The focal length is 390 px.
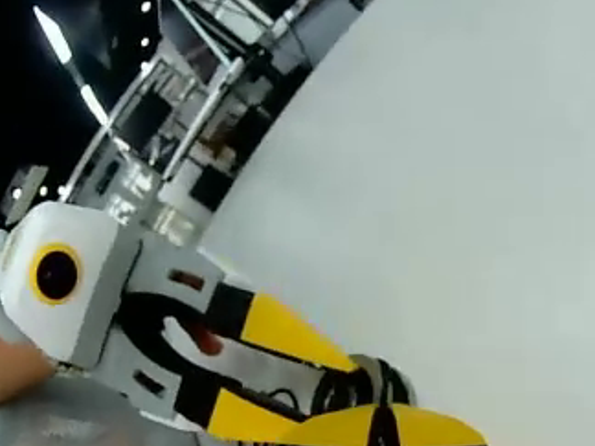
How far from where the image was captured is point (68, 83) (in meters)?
3.726

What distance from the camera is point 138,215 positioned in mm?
5145

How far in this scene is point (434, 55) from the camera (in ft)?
0.938

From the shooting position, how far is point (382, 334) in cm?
16.5

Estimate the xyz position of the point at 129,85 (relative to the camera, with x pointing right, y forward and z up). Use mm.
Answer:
(-2504, 4977, 1904)

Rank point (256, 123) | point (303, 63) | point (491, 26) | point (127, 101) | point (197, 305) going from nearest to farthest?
point (197, 305) < point (491, 26) < point (303, 63) < point (256, 123) < point (127, 101)

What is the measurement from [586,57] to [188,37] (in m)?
0.769

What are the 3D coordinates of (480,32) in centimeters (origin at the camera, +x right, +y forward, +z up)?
(13.4, 24.8, 14.9)

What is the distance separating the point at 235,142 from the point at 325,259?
12.070ft

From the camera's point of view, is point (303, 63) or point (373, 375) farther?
point (303, 63)

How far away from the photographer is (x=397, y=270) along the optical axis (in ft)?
0.592

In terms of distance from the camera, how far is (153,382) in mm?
164

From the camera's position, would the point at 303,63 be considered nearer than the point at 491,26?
No

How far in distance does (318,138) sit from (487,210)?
26.6 centimetres

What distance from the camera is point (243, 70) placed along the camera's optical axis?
701 millimetres

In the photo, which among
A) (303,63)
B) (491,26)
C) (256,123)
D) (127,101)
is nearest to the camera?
(491,26)

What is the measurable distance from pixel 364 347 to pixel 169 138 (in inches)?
158.55

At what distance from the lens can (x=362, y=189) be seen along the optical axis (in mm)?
255

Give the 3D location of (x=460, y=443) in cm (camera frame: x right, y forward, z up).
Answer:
(3.4, 7.3, -5.2)

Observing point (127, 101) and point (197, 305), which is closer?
point (197, 305)

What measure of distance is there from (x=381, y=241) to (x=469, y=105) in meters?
0.098

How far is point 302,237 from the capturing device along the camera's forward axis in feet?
0.948

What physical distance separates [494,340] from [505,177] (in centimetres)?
7.6
